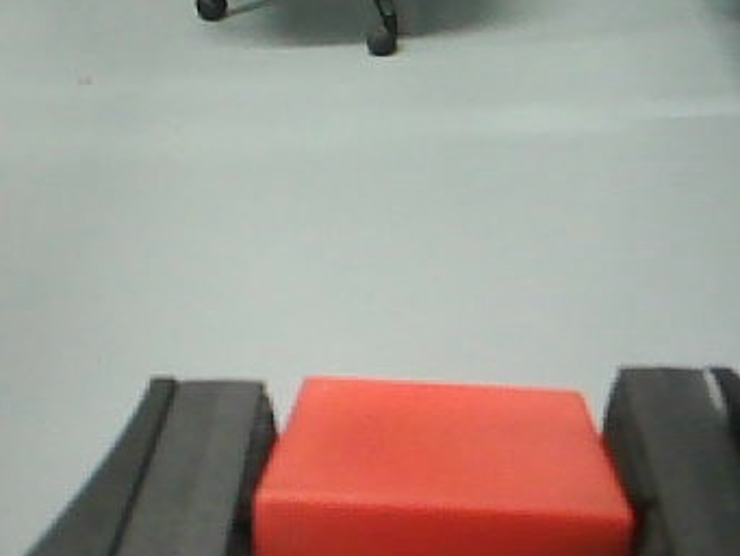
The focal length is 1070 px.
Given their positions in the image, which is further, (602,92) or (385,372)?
(602,92)

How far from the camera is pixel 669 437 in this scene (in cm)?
10.2

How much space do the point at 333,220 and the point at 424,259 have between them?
0.547 ft

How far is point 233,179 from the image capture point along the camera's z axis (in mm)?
1722

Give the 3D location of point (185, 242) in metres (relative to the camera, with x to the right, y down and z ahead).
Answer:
(-0.276, -0.056, 1.620)

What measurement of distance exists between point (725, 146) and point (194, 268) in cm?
86.7

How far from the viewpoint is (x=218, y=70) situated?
6.468 feet

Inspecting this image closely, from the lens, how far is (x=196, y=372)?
1430 millimetres

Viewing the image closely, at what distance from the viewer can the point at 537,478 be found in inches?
4.08

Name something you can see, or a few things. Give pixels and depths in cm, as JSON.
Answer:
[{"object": "magnetic block", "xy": [437, 546], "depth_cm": 10.0}]

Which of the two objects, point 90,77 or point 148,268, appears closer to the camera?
point 148,268

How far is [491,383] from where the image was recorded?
1.393 meters

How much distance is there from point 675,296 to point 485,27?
2.564 ft

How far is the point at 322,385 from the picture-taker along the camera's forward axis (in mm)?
124

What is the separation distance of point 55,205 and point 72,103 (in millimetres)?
290

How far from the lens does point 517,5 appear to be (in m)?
2.081

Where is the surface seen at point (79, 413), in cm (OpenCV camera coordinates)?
(-36.2, 16.5, 139.0)
